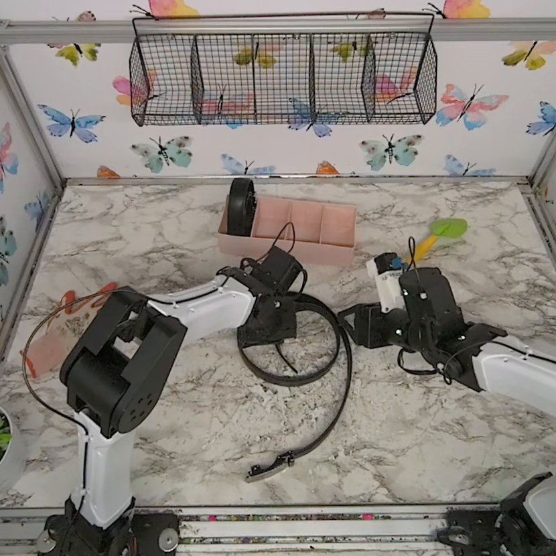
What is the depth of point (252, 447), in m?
0.844
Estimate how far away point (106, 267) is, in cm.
107.5
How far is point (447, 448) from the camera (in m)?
0.845
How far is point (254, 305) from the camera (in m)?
0.704
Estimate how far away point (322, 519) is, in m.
0.780
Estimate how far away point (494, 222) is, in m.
1.157
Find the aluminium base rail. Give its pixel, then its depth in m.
(375, 539), 0.766 m
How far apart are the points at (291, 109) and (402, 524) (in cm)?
81.4
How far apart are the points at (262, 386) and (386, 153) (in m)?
0.647
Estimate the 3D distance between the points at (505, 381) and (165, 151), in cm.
90.5
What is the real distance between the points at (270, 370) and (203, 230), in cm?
36.7
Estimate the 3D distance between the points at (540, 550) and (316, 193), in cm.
79.2
